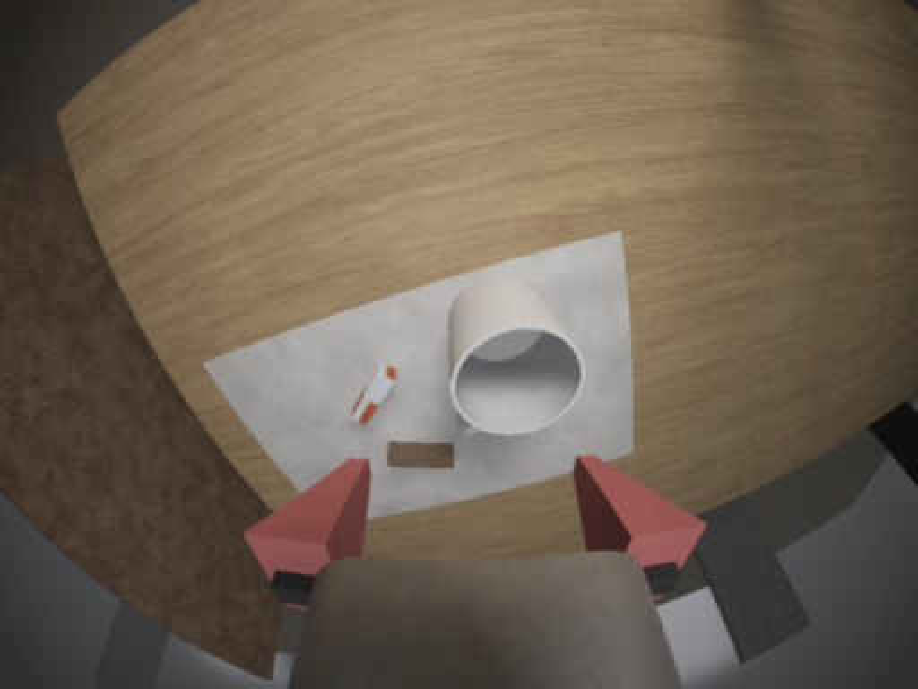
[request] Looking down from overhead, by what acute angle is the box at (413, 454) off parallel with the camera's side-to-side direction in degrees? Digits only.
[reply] 5
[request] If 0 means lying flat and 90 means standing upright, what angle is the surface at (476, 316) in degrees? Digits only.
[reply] 89
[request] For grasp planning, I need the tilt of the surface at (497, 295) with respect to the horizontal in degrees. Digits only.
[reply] 88
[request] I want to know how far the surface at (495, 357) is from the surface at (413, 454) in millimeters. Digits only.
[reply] 140
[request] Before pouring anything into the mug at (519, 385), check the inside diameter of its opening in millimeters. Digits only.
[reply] 90
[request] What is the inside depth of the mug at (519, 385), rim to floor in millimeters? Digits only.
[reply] 96
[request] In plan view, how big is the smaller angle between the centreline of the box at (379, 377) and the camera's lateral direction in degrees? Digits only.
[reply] 58
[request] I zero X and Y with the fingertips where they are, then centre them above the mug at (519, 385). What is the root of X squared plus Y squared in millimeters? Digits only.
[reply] 80
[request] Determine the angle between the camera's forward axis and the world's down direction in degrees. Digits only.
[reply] 32
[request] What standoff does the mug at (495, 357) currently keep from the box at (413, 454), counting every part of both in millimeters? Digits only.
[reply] 85
